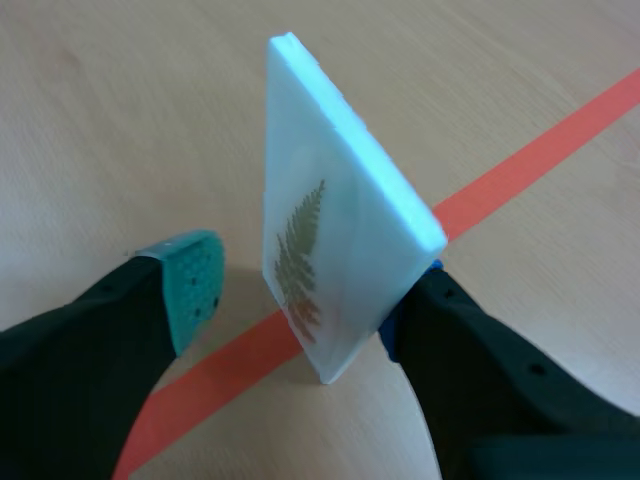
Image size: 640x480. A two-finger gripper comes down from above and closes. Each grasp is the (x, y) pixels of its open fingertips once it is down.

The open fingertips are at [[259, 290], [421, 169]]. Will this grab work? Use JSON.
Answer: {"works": true}

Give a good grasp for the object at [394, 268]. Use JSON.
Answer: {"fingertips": [[225, 110], [473, 345]]}

